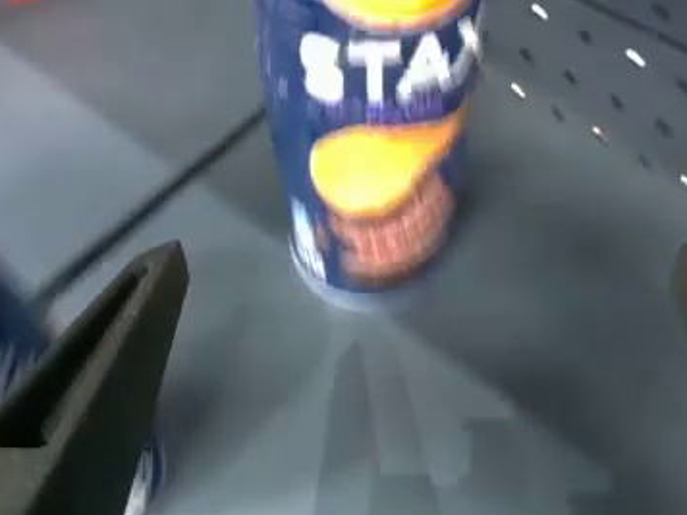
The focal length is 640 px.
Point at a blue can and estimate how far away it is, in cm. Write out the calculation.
Location: (371, 112)
Edge pixels: (271, 115), (464, 115)
Apparent span = 464 - 271 = 193 px
Physical span ~ 5.4 cm
Distance = focal length * physical span / apparent span = 640 * 5.4 / 193 = 17.9 cm
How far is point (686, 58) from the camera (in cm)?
26.4
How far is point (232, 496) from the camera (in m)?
0.217
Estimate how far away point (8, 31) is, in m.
0.333
